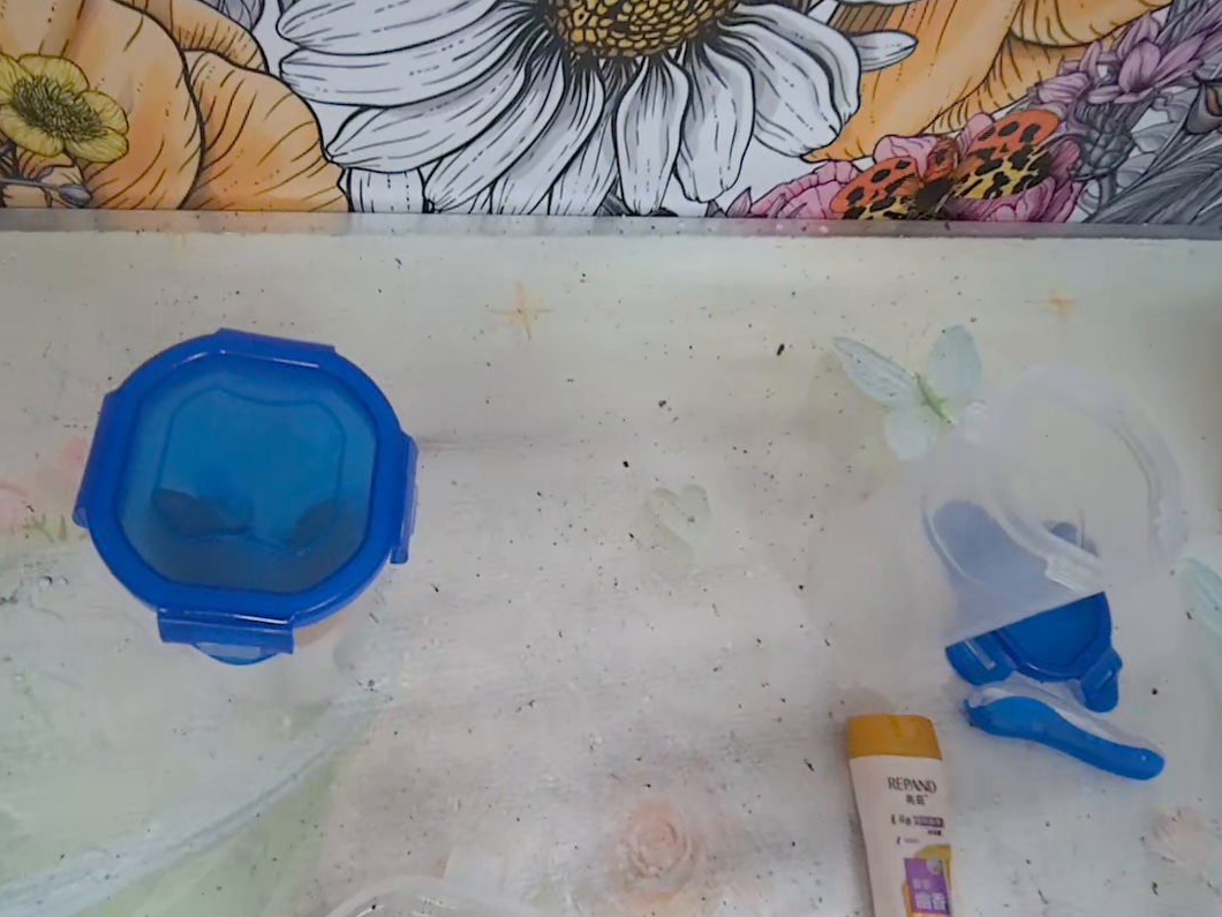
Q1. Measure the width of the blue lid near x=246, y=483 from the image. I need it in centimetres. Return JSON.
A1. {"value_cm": 8.5}

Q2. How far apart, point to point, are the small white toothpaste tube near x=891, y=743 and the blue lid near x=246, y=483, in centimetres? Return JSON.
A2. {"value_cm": 30.3}

